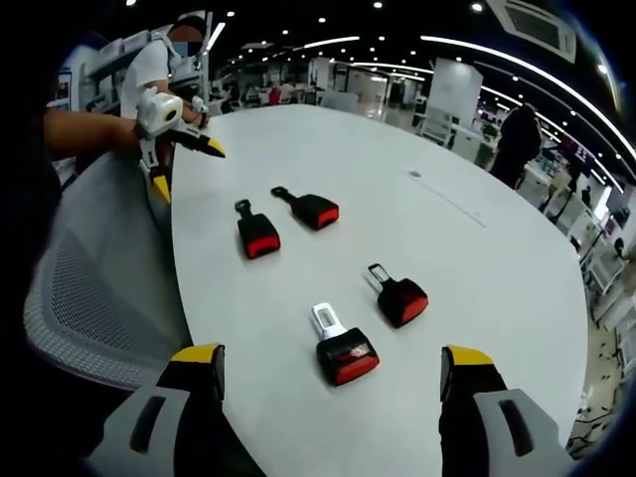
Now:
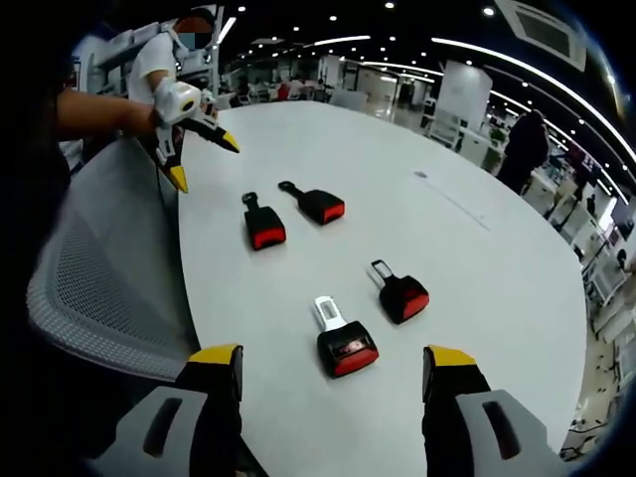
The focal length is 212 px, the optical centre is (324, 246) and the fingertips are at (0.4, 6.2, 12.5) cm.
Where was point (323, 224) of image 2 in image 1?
[317, 229]
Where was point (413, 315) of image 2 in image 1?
[413, 318]
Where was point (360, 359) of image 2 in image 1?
[360, 366]
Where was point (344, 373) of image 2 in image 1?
[345, 380]
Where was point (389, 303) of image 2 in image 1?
[387, 308]
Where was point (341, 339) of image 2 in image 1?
[340, 347]
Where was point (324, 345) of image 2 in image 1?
[323, 353]
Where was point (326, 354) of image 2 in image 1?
[326, 362]
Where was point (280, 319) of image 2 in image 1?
[278, 328]
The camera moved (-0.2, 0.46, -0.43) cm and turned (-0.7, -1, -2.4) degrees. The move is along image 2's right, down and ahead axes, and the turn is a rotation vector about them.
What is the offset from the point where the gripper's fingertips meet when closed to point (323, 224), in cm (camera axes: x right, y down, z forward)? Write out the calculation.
Same point in image 1: (317, 229)
Lens distortion: small
Corrected for the turn = (317, 229) rotated by (0.7, 1, 2.4) degrees = (321, 226)
Disparity in x = 321 - 323 = -2 px, too small to triangulate
Depth: about 33.7 cm
Right of the camera = (x - centre x) * depth / focal length = (323 - 324) * 33.7 / 212 = -0.2 cm
Down from the camera = (y - centre y) * depth / focal length = (224 - 246) * 33.7 / 212 = -3.5 cm
Offset = (right, down, depth) - fingertips = (-0.2, -3.5, 33.7) - (0.4, 6.2, 12.5) = (-0.6, -9.7, 21.2) cm
Is that point where the fingertips would close? no
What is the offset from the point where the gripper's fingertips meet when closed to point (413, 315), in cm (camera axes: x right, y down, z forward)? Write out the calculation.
Same point in image 1: (413, 318)
Lens distortion: small
Corrected for the turn = (413, 318) rotated by (0.7, 1, 2.4) degrees = (414, 319)
Disparity in y = 319 - 315 = 4 px, too small to triangulate
Depth: about 23.2 cm
Right of the camera: about 10.8 cm
Down from the camera: about 8.4 cm
Offset = (right, down, depth) - fingertips = (10.8, 8.4, 23.2) - (0.4, 6.2, 12.5) = (10.4, 2.2, 10.7) cm
Is that point where the fingertips would close? no
